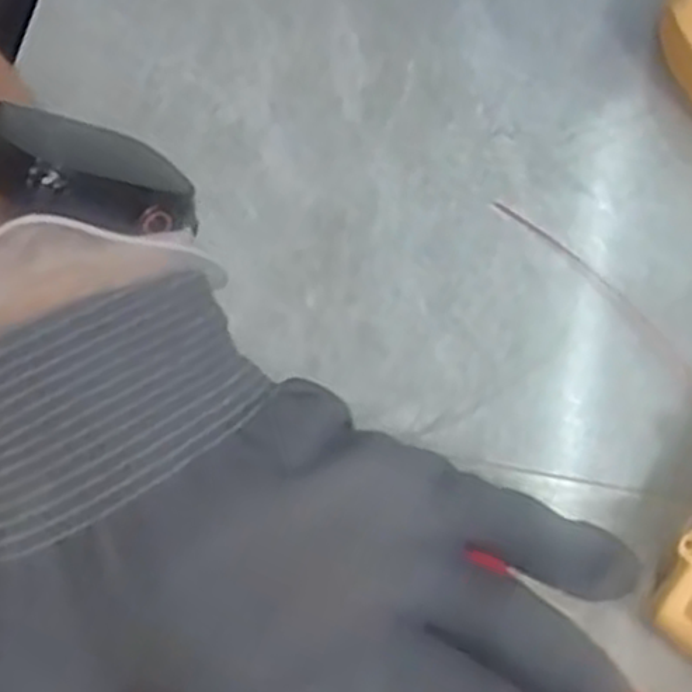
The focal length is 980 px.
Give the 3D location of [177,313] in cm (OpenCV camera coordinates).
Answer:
(-3.5, -0.7, 21.5)

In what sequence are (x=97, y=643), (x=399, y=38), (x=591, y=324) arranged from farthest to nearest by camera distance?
(x=399, y=38) > (x=591, y=324) > (x=97, y=643)

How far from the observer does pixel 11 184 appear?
8.55 inches

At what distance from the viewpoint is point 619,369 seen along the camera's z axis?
0.295m

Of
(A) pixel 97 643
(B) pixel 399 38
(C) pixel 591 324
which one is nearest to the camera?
(A) pixel 97 643

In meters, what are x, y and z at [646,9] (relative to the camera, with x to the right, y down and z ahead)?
(0.103, -0.116, 0.321)

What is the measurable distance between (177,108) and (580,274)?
0.482 feet

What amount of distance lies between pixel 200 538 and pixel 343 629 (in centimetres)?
3.4

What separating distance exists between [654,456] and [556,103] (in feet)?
0.399

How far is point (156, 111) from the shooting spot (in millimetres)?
338

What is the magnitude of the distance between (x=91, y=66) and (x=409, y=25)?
109mm

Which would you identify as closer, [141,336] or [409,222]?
[141,336]

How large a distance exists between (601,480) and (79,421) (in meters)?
0.156

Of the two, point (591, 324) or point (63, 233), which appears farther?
point (591, 324)

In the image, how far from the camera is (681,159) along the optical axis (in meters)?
0.308

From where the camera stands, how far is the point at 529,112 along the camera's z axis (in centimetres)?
31.9

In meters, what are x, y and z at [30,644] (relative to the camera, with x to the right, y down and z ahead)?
(-0.061, 0.058, 0.206)

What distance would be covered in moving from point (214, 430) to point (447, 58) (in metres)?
0.173

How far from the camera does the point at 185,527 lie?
20.0 centimetres

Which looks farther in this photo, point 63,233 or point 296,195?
point 296,195

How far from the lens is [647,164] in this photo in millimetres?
309

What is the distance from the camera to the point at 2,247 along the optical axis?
20.6 cm

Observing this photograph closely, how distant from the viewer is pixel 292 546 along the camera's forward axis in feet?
0.676
